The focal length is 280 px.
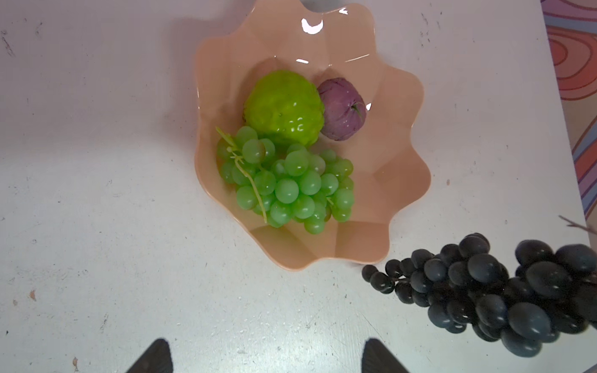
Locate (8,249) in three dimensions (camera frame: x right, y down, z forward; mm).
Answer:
(-235, 48, 202)

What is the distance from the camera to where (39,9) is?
231mm

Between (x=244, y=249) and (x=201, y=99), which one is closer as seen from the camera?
(x=201, y=99)

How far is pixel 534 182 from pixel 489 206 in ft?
0.387

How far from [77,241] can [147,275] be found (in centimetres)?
6.5

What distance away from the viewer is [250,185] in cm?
22.1

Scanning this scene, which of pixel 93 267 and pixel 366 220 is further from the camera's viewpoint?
pixel 366 220

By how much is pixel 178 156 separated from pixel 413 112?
0.253 meters

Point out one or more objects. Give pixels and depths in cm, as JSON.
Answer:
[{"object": "lime-green ball", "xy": [284, 105], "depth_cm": 24.3}, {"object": "peach-pink fruit bowl", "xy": [408, 92], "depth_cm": 32.9}, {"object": "purple ball", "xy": [341, 109], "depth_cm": 29.0}]

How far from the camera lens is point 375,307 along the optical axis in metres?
0.350

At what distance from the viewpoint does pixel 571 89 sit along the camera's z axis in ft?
2.020

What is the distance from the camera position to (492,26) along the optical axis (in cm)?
51.5

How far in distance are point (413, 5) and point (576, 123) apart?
0.425 metres

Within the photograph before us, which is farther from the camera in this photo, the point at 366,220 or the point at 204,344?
the point at 366,220

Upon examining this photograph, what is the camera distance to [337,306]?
0.329m

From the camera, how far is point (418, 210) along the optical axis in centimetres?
39.8

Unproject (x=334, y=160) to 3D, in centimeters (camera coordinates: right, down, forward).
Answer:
(3.6, -2.5, 30.6)

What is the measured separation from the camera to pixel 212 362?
0.262 m
